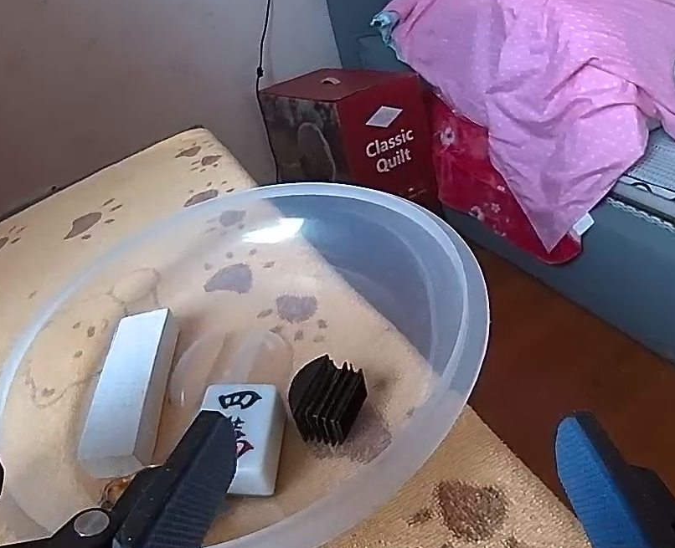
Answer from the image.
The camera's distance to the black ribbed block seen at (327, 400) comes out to 18.1 cm.
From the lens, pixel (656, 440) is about 82.4 cm away.
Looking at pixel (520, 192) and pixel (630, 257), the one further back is pixel (520, 192).
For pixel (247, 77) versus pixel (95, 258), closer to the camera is pixel (95, 258).
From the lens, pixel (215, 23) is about 156.8 cm away.
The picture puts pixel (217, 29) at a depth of 157.9 cm.
